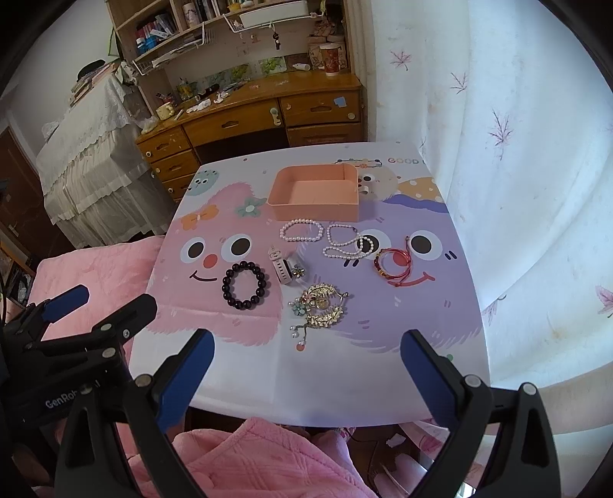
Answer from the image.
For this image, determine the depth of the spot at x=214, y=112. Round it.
~88cm.
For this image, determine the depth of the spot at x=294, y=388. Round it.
~30cm.
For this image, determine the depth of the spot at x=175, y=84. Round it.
~109cm.
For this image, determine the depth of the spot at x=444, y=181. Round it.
~44cm.
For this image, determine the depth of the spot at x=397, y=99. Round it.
~52cm.
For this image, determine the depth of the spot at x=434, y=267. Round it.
~37cm.
